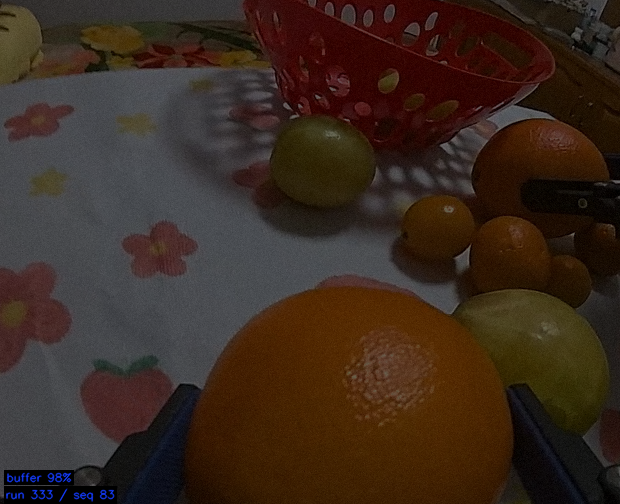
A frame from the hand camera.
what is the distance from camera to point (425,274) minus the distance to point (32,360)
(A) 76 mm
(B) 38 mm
(A) 76 mm

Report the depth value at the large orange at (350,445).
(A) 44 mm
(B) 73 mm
(B) 73 mm

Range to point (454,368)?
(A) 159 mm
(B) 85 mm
(B) 85 mm

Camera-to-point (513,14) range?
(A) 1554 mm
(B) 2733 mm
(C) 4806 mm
(A) 1554 mm

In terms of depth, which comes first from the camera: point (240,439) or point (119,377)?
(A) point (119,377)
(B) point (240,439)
(B) point (240,439)

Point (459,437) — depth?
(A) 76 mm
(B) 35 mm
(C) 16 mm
(A) 76 mm

